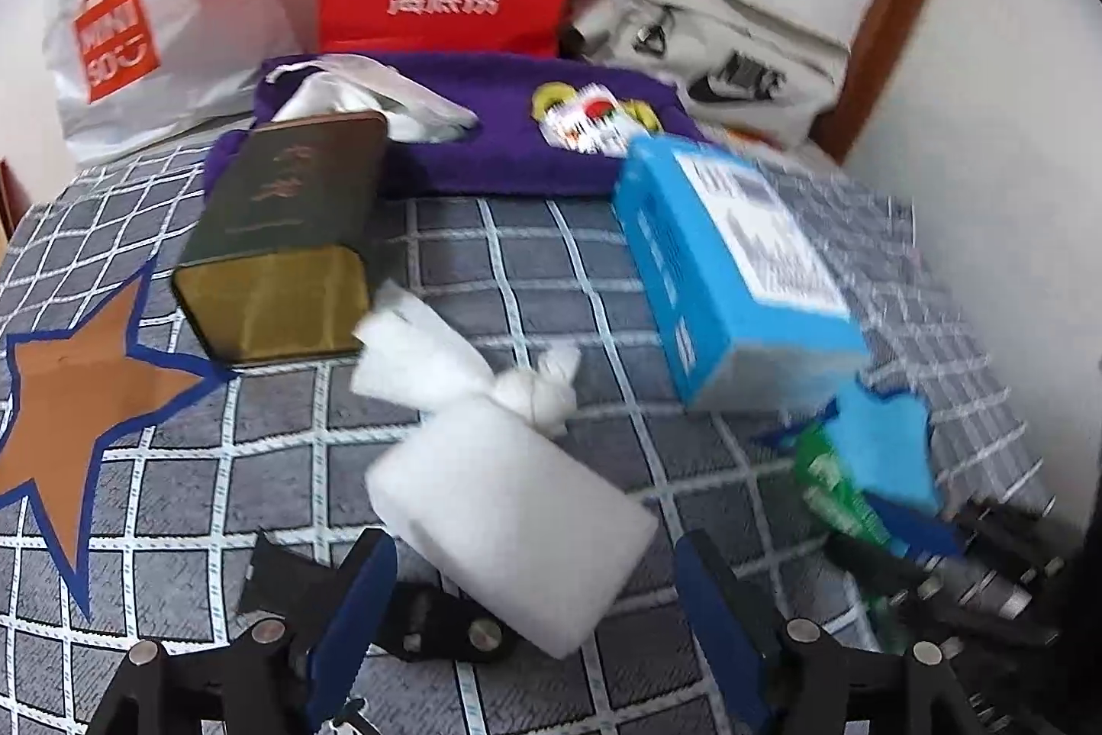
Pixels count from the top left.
If this photo were rotated a quarter turn anticlockwise, which part would the blue tissue pack end up in, top or bottom?
top

If the image's left-right axis were kept as is, which side of the crumpled white tissue would the blue tissue pack be on: right or left?
right

Taking x to grow rightward, would the offset dx = x_object - x_centre for the dark green tin near (284, 236) be negative or positive?
negative

If the left and right halves of the photo were swapped, would the part of the dark green tin near (284, 236) end up in the left half?
no

